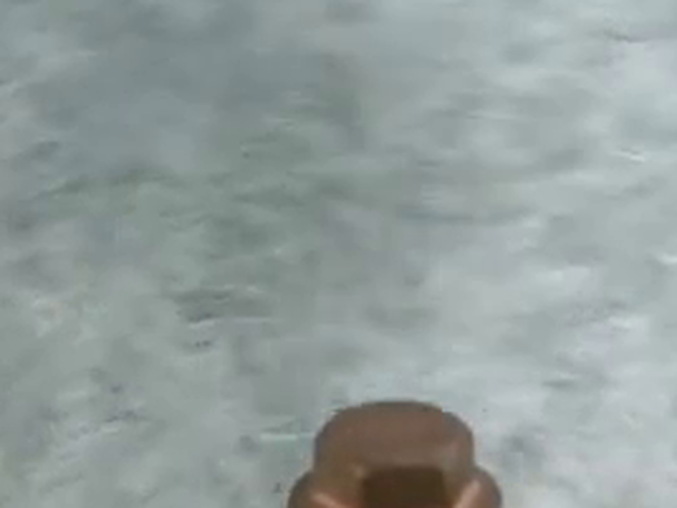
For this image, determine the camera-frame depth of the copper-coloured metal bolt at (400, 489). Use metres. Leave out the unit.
0.116
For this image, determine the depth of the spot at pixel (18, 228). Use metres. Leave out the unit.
0.199
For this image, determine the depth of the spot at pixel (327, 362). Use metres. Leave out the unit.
0.190
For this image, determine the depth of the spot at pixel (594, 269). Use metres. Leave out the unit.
0.187
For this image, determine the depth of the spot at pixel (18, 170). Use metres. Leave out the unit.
0.201
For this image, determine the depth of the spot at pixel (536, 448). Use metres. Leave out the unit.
0.184
